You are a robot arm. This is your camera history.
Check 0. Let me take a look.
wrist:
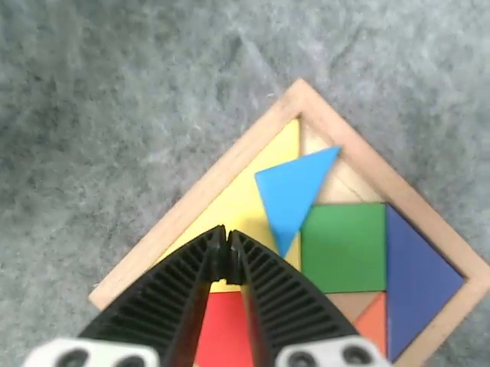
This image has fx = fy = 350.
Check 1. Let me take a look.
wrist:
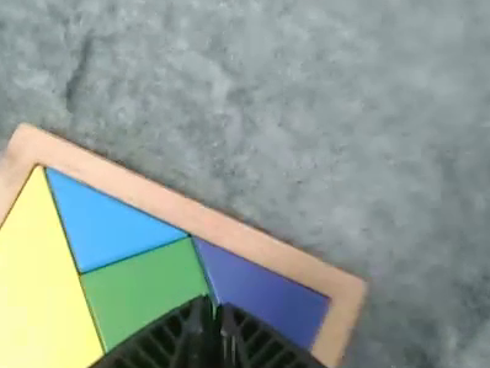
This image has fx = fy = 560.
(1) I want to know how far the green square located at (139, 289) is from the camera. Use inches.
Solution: around 6.8 in
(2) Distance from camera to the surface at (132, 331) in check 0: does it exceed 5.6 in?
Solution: no
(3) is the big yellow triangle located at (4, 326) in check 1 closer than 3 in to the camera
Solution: no
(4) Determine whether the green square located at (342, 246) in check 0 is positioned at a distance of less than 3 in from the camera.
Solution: no
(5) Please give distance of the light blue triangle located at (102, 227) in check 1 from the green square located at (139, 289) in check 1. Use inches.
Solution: around 0.9 in
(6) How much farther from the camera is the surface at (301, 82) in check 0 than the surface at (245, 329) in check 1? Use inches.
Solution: 1.2 in
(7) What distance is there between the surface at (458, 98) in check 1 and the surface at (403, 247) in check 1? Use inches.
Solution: around 2.3 in
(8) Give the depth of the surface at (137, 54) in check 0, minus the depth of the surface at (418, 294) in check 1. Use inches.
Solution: -1.7 in
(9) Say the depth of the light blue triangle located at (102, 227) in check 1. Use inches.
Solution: around 6.9 in
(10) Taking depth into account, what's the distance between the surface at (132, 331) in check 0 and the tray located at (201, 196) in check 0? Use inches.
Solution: around 2.7 in
